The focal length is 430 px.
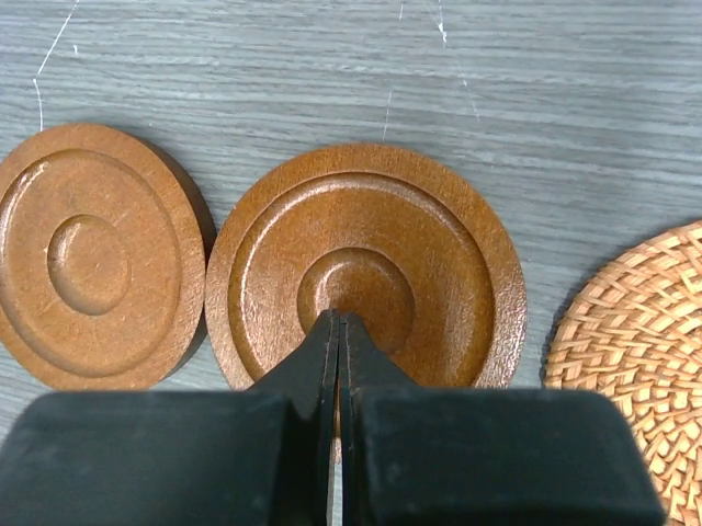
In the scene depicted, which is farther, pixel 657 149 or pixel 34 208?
pixel 34 208

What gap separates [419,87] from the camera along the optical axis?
14.3 cm

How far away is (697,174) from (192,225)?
6.40 inches

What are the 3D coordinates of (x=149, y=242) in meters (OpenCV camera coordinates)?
(-0.074, -0.010, 0.162)

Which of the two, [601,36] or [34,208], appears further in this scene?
[34,208]

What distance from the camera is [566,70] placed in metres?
0.132

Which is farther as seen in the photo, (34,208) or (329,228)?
(34,208)

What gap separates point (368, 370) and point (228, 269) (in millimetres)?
80

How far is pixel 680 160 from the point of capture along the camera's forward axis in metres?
0.128

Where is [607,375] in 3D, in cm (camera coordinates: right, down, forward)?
(8.3, 3.4, 13.4)

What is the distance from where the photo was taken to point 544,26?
0.133 m

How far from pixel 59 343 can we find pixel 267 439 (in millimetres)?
180

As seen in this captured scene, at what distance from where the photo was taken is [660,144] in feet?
0.421

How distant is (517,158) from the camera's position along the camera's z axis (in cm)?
13.8

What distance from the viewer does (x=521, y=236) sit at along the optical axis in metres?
0.140

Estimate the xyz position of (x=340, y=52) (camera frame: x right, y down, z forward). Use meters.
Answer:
(-0.002, -0.075, 0.148)

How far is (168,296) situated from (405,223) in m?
0.093

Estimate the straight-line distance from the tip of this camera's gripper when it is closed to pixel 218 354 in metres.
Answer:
0.047

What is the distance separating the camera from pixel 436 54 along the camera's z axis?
0.462 feet

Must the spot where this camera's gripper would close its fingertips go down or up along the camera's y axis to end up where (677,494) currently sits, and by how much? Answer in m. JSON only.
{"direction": "down", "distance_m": 0.053}

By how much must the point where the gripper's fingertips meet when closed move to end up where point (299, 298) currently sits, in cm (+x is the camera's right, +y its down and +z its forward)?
(-1.4, -0.7, 0.1)

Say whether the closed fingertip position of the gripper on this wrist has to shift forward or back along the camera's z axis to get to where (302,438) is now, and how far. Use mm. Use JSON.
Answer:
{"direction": "back", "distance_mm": 103}

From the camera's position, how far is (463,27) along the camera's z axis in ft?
0.453

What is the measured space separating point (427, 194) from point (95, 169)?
0.413 ft

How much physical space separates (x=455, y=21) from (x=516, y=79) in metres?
0.027
